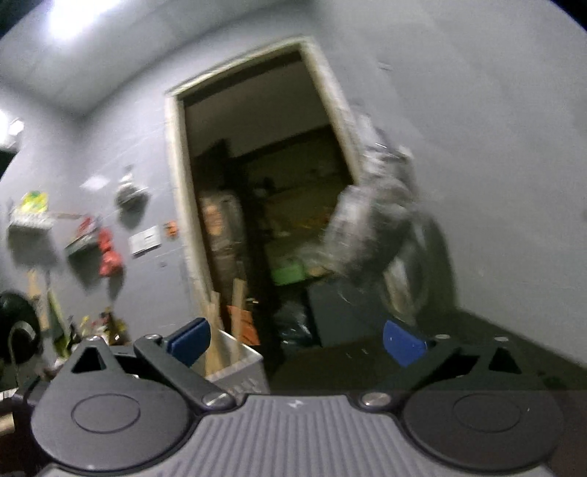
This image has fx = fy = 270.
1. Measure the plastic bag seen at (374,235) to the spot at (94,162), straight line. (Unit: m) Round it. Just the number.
1.54
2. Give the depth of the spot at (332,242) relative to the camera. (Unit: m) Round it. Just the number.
0.71
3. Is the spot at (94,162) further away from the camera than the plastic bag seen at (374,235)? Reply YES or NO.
YES
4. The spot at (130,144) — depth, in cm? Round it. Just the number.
114
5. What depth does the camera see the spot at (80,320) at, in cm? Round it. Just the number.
105
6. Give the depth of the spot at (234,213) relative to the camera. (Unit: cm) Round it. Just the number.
184
